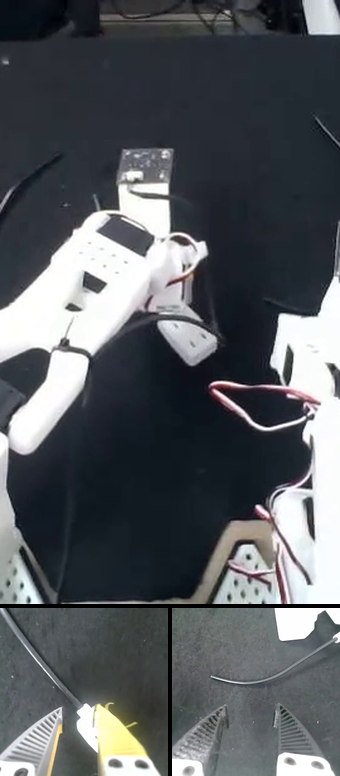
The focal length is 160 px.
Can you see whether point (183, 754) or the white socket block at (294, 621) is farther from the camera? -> The white socket block at (294, 621).
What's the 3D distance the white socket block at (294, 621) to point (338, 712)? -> 95 mm.
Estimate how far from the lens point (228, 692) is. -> 156 mm.
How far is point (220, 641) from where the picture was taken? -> 162 mm.
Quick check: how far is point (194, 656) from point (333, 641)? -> 135 mm.
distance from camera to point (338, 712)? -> 157 mm.
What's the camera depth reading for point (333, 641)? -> 153 mm.
